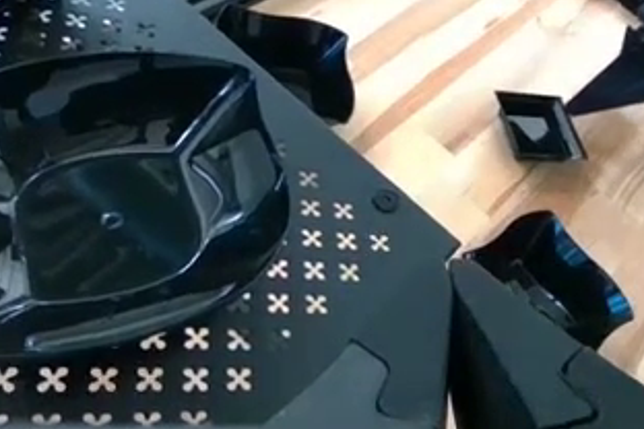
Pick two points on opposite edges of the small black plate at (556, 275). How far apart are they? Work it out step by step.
Actual size: about 9.1 cm
Opposite edges: (503, 231), (626, 321)
Size in the image = sqrt((626 - 503)^2 + (321 - 231)^2) = 152 px
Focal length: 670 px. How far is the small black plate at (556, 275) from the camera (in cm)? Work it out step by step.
Distance = focal length * actual size / size in the image = 670 * 9.1 / 152 = 40.1 cm
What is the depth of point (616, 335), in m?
0.435
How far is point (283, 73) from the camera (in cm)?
45.4
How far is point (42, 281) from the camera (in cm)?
15.5
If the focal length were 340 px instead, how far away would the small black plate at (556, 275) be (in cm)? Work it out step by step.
Distance = focal length * actual size / size in the image = 340 * 9.1 / 152 = 20.4 cm
